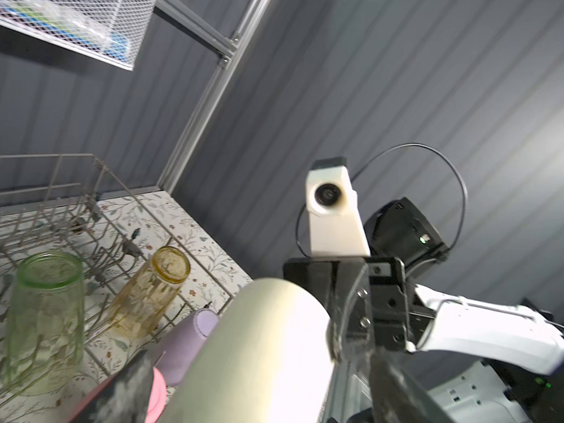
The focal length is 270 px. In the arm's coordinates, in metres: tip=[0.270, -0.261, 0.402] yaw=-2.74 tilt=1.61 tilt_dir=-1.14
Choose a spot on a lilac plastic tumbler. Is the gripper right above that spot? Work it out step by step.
Lilac plastic tumbler: at (179, 345)
Going straight down, the gripper lands at: (213, 419)
Gap right in the picture ≈ 0.029 m, ignoring height (the point only appears left of the landing spot because of the viewpoint)
Gap up in the picture ≈ 0.218 m
Picture right, in the arm's axes = (cos(yaw), sin(yaw)) = (cos(-2.74), sin(-2.74)) = (-0.920, -0.391)
Picture up, in the arm's axes = (-sin(yaw), cos(yaw)) = (0.391, -0.920)
Move = gap right · picture right + gap up · picture up = 0.029 · (-0.920, -0.391) + 0.218 · (0.391, -0.920) = (0.059, -0.212) m
Target = tip + move = (0.270, -0.261) + (0.059, -0.212) = (0.329, -0.473) m
Distance to move = √(0.059² + (-0.212)²) = 0.220 m
Lined up (within 0.02 m)? 0.220 ≥ 0.02, so no
